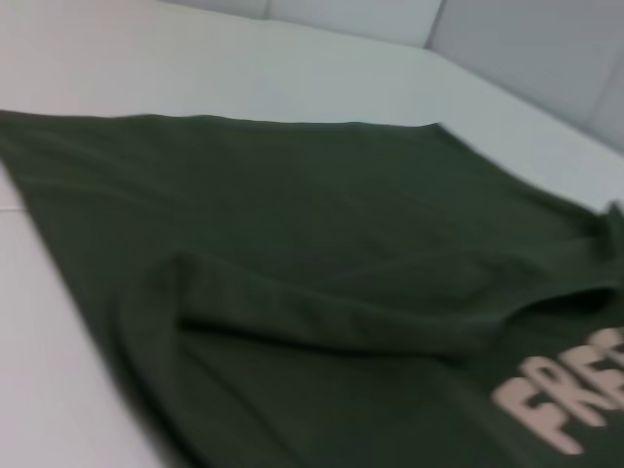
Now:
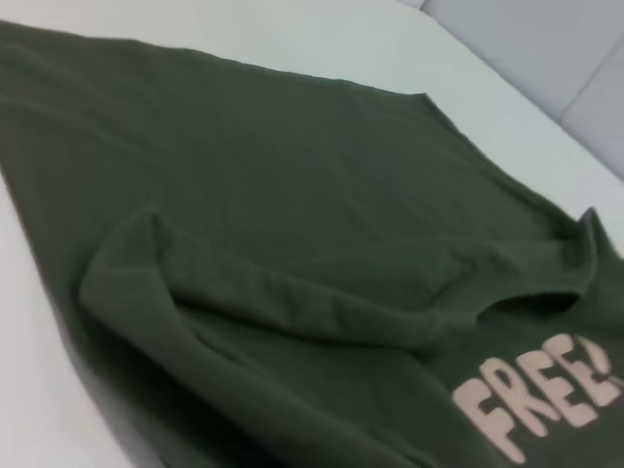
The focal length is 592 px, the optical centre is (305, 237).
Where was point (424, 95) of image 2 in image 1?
[437, 124]
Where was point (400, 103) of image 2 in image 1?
[413, 135]
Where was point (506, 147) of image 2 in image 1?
[528, 161]
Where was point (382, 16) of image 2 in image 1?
[387, 57]
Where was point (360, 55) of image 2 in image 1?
[368, 96]
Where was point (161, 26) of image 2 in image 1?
[175, 99]
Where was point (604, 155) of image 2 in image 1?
out of view
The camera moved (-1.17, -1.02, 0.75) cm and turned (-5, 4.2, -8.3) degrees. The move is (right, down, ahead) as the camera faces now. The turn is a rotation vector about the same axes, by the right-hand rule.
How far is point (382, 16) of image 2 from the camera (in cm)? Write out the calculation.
Match in image 1: (387, 57)
Lens distortion: small
Without the rotation = (387, 57) rotated by (5, -4.2, 8.3) degrees = (374, 12)
Parallax in x = 374 - 382 = -8 px, too small to triangulate
Estimated depth ~ 98.8 cm
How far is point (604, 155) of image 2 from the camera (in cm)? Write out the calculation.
Match in image 1: out of view, so can't triangulate
Estimated depth ~ 91.3 cm
